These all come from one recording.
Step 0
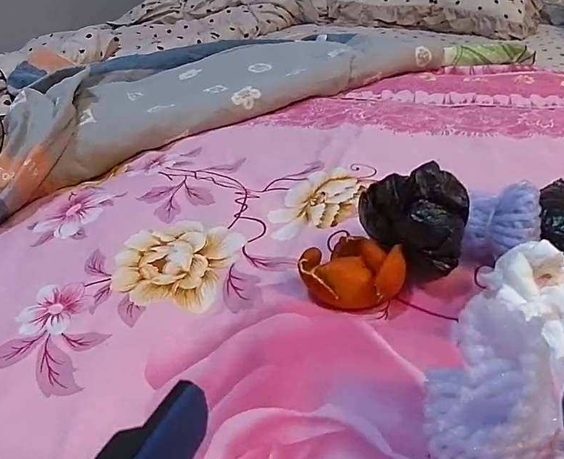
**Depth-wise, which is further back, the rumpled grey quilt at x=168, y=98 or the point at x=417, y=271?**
The rumpled grey quilt at x=168, y=98

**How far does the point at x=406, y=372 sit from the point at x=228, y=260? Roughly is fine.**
7 in

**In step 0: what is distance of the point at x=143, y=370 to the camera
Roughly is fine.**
9 in

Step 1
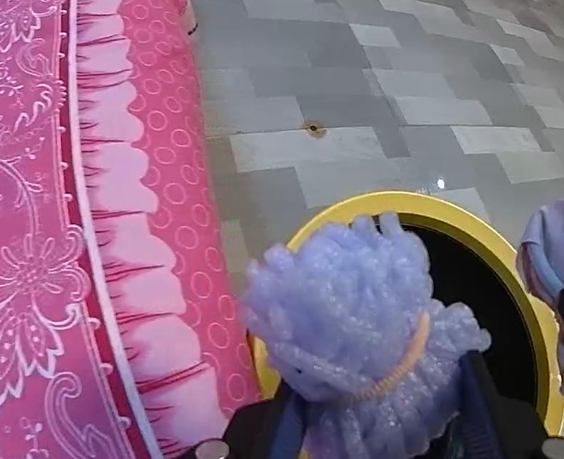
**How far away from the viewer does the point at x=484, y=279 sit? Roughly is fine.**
15 in

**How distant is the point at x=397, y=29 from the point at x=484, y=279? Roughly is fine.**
45 in

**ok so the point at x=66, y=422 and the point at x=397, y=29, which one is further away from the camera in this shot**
The point at x=397, y=29

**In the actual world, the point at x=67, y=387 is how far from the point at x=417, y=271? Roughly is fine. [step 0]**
9 in

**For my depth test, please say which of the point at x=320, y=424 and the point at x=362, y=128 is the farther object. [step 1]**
The point at x=362, y=128

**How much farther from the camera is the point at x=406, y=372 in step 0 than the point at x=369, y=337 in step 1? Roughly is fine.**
5 in

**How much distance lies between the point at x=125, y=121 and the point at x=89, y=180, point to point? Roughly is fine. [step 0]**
4 in

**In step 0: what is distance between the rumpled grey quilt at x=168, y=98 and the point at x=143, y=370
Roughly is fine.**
20 in

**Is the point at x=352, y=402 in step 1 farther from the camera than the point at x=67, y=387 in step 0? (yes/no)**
No

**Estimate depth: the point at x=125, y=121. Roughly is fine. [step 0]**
22 in

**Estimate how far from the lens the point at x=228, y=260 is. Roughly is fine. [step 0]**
13 in

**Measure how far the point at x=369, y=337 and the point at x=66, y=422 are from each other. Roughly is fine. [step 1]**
6 in

